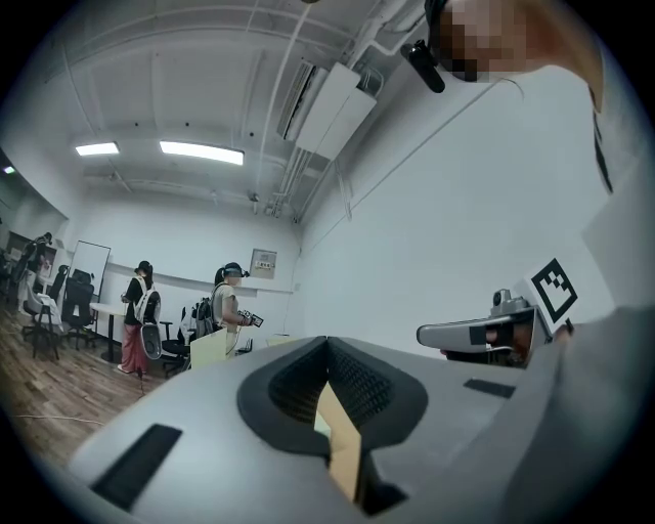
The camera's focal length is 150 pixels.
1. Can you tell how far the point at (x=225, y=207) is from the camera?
approximately 277.5 cm
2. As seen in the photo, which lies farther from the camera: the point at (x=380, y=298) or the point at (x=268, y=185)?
the point at (x=268, y=185)
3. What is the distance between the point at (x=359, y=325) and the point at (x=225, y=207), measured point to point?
approximately 327.2 cm
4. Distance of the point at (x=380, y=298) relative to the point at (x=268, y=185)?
approximately 284.4 cm
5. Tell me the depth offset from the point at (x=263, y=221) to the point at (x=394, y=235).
approximately -205.0 cm
